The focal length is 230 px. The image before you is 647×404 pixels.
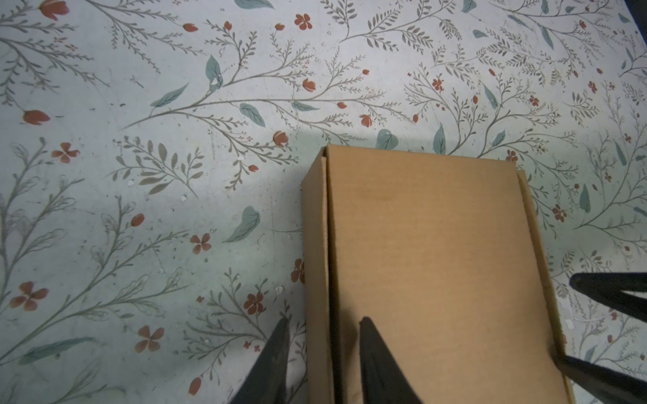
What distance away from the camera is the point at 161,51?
16.4 cm

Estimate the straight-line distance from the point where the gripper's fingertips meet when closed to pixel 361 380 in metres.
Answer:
0.028

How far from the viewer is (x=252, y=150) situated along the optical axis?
16.7 centimetres

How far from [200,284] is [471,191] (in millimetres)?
178

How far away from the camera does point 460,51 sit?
0.828ft

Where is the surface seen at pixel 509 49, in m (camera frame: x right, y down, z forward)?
(0.226, -0.175, 0.277)

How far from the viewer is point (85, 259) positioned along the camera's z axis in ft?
0.421

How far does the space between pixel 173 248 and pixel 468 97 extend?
0.974ft

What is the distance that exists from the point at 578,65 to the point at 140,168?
1.702 feet

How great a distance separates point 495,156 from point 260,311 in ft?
0.849

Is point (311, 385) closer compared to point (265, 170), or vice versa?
point (311, 385)

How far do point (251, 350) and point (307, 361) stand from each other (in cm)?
3.5

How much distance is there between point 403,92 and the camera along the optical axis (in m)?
0.217

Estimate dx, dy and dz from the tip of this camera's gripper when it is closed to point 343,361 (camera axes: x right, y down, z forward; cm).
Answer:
(0.9, 1.4, 0.4)

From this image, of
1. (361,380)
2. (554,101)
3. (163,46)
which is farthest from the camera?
(554,101)

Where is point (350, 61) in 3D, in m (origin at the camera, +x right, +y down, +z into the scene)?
(0.025, -0.121, 0.208)

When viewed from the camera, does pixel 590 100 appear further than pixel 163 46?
Yes

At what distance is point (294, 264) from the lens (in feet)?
0.518

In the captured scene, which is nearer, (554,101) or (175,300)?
(175,300)

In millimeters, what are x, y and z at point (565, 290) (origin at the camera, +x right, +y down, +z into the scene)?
(235, 80, 220)

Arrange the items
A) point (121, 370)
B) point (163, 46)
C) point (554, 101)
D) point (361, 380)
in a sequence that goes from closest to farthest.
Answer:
point (361, 380) < point (121, 370) < point (163, 46) < point (554, 101)

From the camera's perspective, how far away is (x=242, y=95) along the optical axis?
0.174m

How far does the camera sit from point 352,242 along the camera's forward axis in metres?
0.112

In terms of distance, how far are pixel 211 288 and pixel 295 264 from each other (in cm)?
5.4

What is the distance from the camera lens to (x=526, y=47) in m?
0.288

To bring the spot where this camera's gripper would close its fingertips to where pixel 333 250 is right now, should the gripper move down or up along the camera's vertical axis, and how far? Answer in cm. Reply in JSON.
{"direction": "up", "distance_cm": 2.9}

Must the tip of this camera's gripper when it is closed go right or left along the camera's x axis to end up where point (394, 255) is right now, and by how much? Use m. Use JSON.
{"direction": "right", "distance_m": 0.037}
